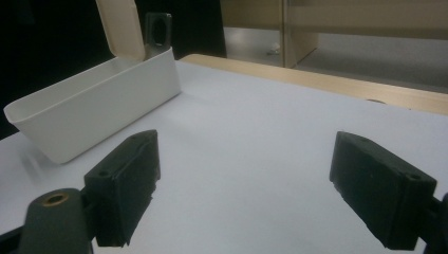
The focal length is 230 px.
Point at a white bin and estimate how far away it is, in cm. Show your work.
Pixel: (73, 113)
Endpoints: (27, 137), (176, 73)
Span in the image = sqrt((176 - 27)^2 + (137 - 73)^2) = 162 px
Actual span: about 25.8 cm
Depth = focal length * actual span / span in the image = 230 * 25.8 / 162 = 36.6 cm
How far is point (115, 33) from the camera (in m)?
0.415
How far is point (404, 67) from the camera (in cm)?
170.0
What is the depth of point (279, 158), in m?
0.299
